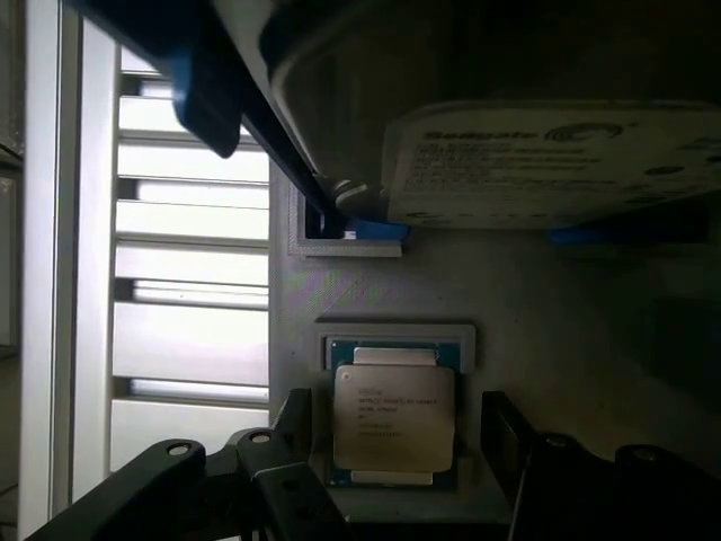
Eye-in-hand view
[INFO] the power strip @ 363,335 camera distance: can't see any power strip
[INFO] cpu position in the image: 393,419
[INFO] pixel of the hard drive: 541,157
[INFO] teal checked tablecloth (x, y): not visible
